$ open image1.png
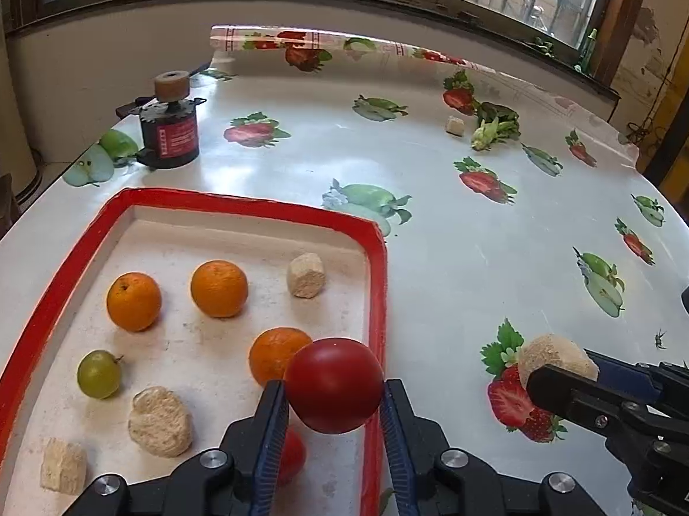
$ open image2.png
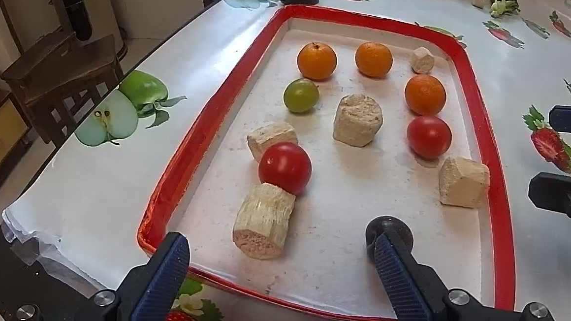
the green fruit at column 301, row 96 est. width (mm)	29
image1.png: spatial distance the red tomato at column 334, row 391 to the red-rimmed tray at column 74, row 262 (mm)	203
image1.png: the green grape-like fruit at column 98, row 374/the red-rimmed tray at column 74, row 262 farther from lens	red-rimmed tray
